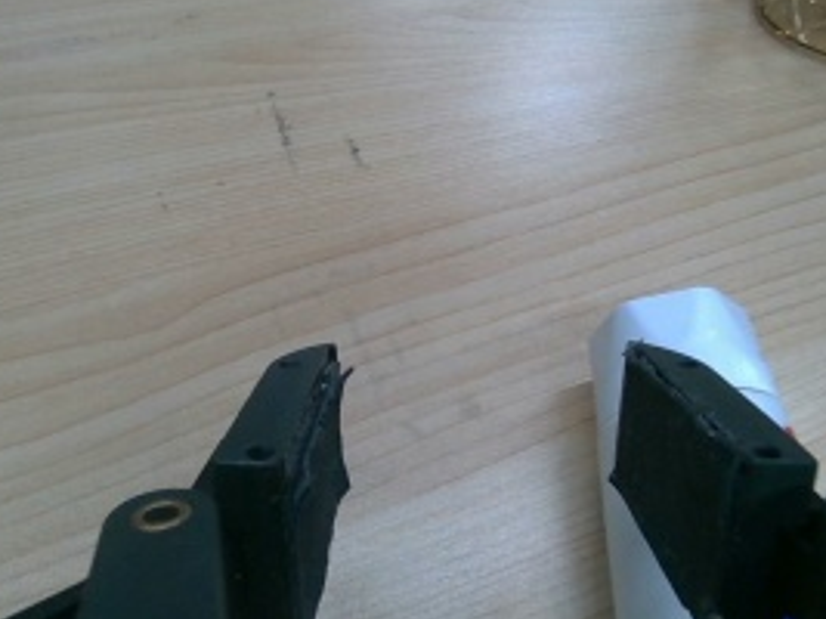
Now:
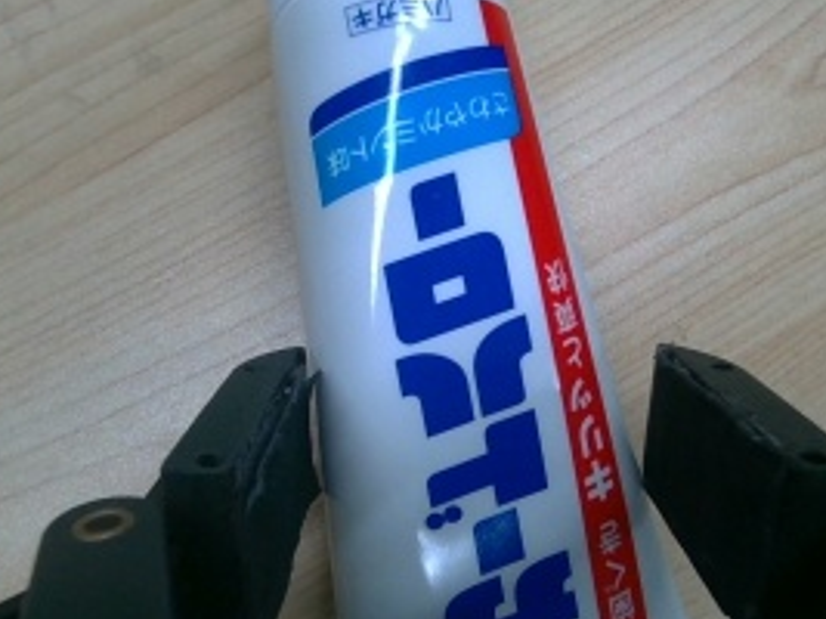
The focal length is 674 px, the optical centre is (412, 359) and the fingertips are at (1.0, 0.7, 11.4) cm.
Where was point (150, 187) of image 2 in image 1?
[467, 507]
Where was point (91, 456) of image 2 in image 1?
out of view
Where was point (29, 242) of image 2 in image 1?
[365, 541]
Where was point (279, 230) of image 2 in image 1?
[592, 552]
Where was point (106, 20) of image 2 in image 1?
[440, 372]
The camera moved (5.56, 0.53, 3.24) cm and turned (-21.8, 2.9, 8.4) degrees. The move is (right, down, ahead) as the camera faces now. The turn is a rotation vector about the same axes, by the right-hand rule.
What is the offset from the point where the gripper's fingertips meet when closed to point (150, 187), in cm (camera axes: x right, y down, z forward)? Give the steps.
Same point in image 1: (467, 507)
Lens distortion: small
With the camera's turn undone = (467, 507) rotated by (21.8, -2.9, -8.4) degrees = (434, 241)
Shift in x = 434 - 150 = 284 px
Pixels from centre = 434 - 412 = 22 px
Depth = (focal length · move right - pixels from centre · move ahead) / shift = (674 · 5.56 - 22 · 3.24) / 284 = (3747.44 - 71.28) / 284 = 3676.16 / 284 = 12.9 cm
Right of the camera = (x - centre x) · depth / focal length = (150 - 412) · 12.9 / 674 = -5.0 cm
Down from the camera = (y - centre y) · depth / focal length = (187 - 359) · 12.9 / 674 = -3.3 cm
From the fingertips = (right, down, depth) - fingertips = (-5.0, -3.3, 12.9) - (1.0, 0.7, 11.4) = (-6.0, -4.0, 1.5) cm
Between the fingers? no
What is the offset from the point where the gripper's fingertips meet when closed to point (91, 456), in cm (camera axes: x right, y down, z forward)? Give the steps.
Same point in image 1: out of view, so can't triangulate
Estimated depth ≈ 11.9 cm
Right of the camera = (x - centre x) · depth / focal length = (91 - 412) · 11.9 / 674 = -5.7 cm
Down from the camera = (y - centre y) · depth / focal length = (456 - 359) · 11.9 / 674 = 1.7 cm
From the fingertips = (right, down, depth) - fingertips = (-5.7, 1.7, 11.9) - (1.0, 0.7, 11.4) = (-6.7, 1.0, 0.5) cm
Between the fingers? no
